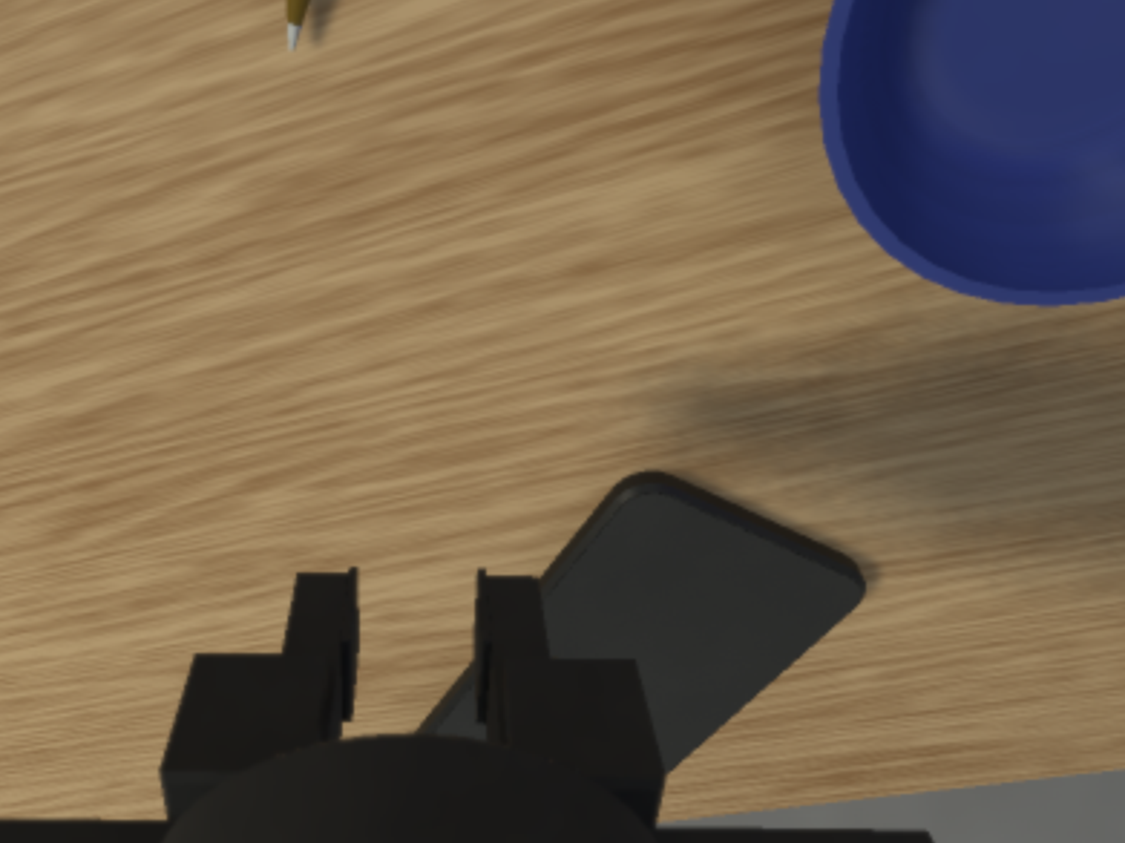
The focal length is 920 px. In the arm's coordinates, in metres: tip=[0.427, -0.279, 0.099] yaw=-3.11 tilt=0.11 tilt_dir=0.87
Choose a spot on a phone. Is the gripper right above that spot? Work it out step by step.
Phone: at (680, 605)
Going straight down, the gripper lands at: (446, 358)
Offset right in the image ≈ 0.067 m
Offset up in the image ≈ -0.070 m
Image right, in the arm's axes = (cos(yaw), sin(yaw)) = (cos(-3.11), sin(-3.11)) = (-1.000, -0.032)
Image up, in the arm's axes = (-sin(yaw), cos(yaw)) = (0.032, -1.000)
Move = offset right × image right + offset up × image up = 0.067 × (-1.000, -0.032) + (-0.070) × (0.032, -1.000) = (-0.069, 0.068) m
Target = tip + move = (0.427, -0.279) + (-0.069, 0.068) = (0.358, -0.211) m
Distance to move = √((-0.069)² + 0.068²) = 0.097 m
Lined up (within 0.02 m)? 0.097 ≥ 0.02, so no
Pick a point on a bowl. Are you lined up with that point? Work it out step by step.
Bowl: at (1112, 1)
Going straight down, the gripper lands at: (446, 358)
Offset right in the image ≈ 0.118 m
Offset up in the image ≈ 0.087 m
Image right, in the arm's axes = (cos(yaw), sin(yaw)) = (cos(-3.11), sin(-3.11)) = (-1.000, -0.032)
Image up, in the arm's axes = (-sin(yaw), cos(yaw)) = (0.032, -1.000)
Move = offset right × image right + offset up × image up = 0.118 × (-1.000, -0.032) + 0.087 × (0.032, -1.000) = (-0.115, -0.091) m
Target = tip + move = (0.427, -0.279) + (-0.115, -0.091) = (0.312, -0.370) m
Distance to move = √((-0.115)² + (-0.091)²) = 0.147 m
Lined up (within 0.02 m)? 0.147 ≥ 0.02, so no
